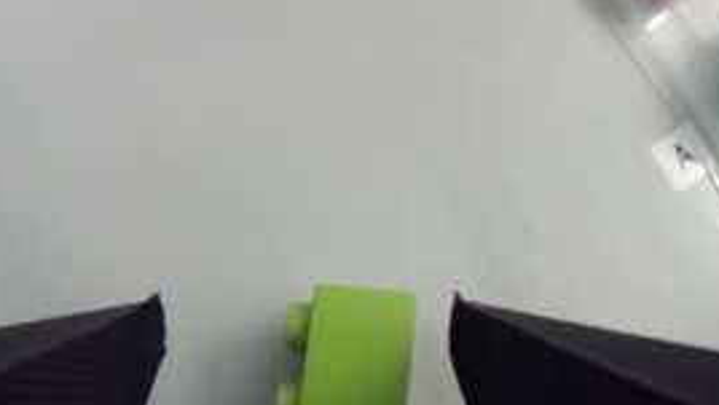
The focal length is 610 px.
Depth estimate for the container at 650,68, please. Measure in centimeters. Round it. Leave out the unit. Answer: 16
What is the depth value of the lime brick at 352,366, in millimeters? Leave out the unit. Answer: 106
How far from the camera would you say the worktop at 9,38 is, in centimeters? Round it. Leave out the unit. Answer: 16
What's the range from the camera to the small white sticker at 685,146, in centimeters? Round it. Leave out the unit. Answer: 15
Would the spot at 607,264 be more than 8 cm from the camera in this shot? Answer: yes
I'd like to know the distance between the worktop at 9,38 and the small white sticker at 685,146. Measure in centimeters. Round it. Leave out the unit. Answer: 20
